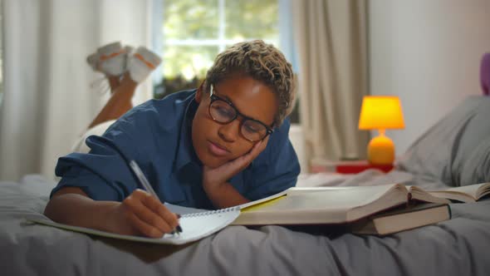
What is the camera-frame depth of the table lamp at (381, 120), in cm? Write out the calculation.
Opposite edges: (381, 95), (381, 164)
Physical size across the view ≈ 38.9 cm
Size in the image = 164 − 95 = 69 px
Focal length ≈ 490 px
Depth = focal length × physical size ÷ size in the image = 490 × 38.9 ÷ 69 = 276.2 cm
